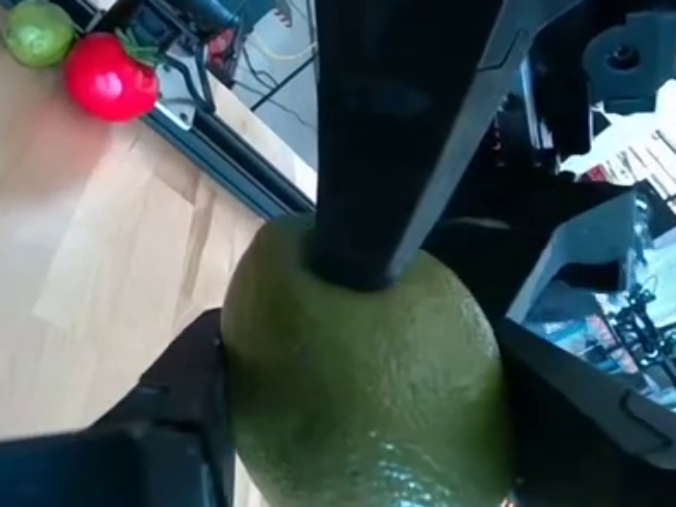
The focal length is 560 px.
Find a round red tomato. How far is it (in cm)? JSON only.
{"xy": [110, 81], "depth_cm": 43.6}
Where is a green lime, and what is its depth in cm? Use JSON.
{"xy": [38, 31], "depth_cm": 41.2}
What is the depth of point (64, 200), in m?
0.39
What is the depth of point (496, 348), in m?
0.09
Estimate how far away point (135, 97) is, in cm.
45.1
